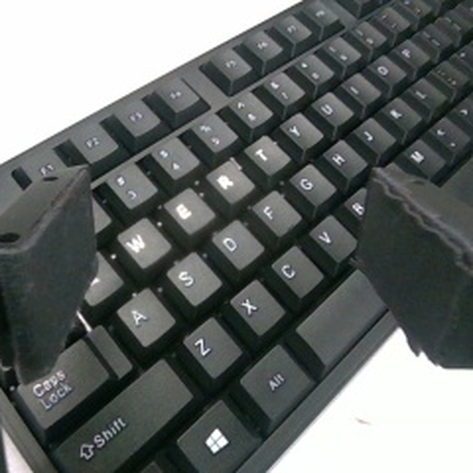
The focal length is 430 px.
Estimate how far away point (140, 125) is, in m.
0.153
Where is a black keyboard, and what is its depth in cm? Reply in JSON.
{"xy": [444, 89], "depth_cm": 18.6}
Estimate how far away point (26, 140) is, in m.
0.170
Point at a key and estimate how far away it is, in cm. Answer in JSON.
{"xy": [276, 383], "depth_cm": 12.4}
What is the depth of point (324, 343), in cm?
13.1
